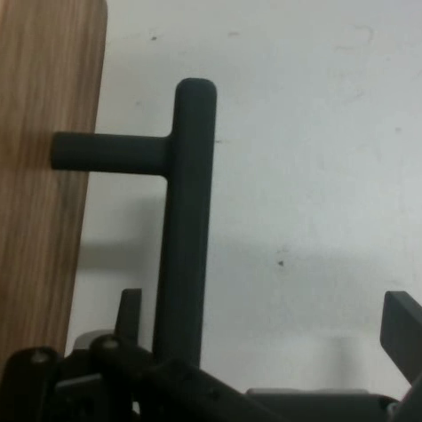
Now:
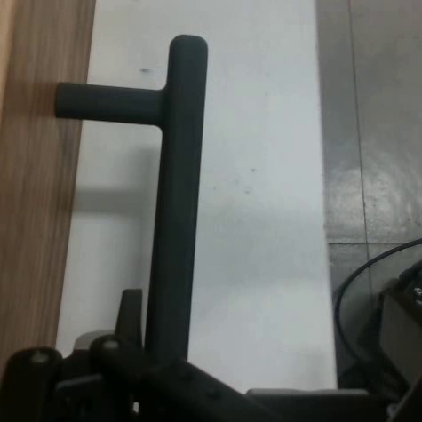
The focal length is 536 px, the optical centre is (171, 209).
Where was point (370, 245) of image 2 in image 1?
out of view
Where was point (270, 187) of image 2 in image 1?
out of view
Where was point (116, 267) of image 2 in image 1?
out of view
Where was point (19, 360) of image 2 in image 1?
on the gripper
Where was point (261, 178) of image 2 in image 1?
out of view
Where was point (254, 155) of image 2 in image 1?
out of view
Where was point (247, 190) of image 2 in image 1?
out of view
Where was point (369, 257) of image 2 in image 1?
out of view
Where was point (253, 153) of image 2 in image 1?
out of view
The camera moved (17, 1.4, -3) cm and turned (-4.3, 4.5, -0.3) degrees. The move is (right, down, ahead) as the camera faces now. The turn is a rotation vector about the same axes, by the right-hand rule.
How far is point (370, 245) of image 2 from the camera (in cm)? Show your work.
In image 1: out of view, so can't triangulate
Depth ≈ 87.9 cm
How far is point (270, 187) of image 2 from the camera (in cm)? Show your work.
In image 1: out of view, so can't triangulate
Depth ≈ 27.1 cm
